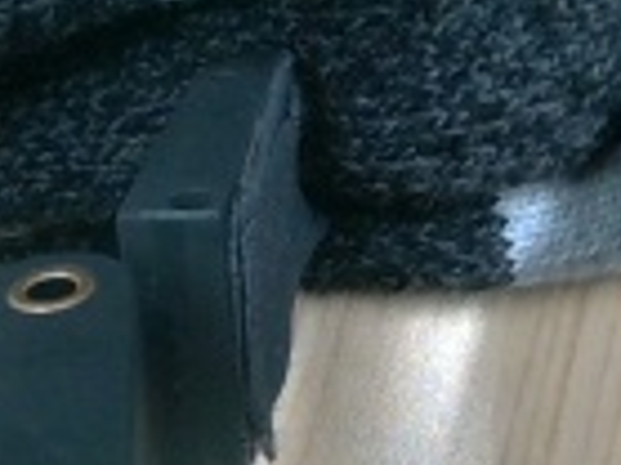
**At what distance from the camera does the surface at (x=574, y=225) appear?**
approx. 9.7 cm

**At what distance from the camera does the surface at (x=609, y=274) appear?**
approx. 10.6 cm

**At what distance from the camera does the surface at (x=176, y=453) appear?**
approx. 7.6 cm

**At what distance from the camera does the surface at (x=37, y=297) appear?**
approx. 6.8 cm

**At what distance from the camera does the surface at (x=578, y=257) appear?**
approx. 10.1 cm

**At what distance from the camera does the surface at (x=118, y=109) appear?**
approx. 9.2 cm

